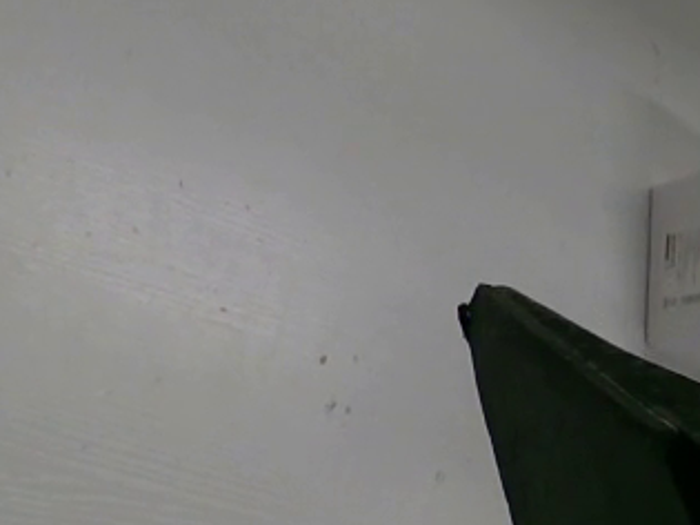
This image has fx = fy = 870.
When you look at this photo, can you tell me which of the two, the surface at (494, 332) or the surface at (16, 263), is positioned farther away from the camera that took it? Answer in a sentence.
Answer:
The surface at (16, 263) lies farther out.
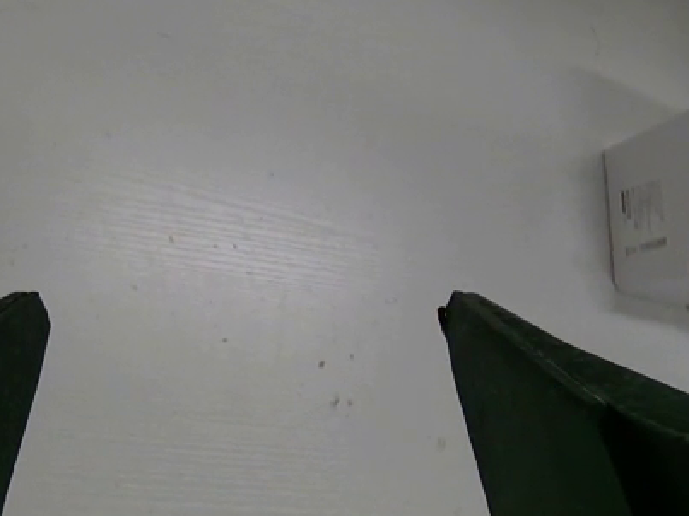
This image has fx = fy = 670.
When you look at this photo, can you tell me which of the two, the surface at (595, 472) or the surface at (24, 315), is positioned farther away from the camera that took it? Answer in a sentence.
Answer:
The surface at (24, 315) lies farther out.
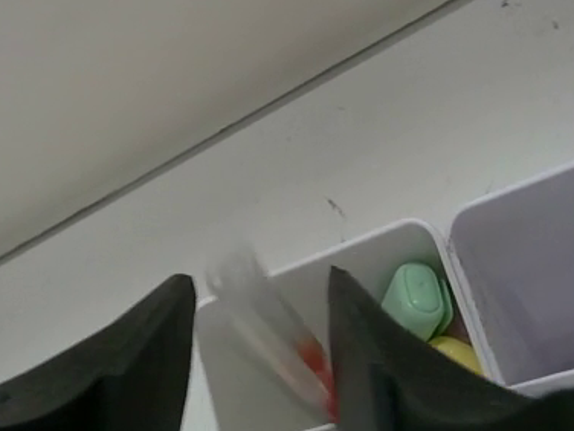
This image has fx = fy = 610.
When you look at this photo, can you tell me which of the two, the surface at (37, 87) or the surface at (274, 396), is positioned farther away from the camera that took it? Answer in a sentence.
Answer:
The surface at (37, 87) lies farther out.
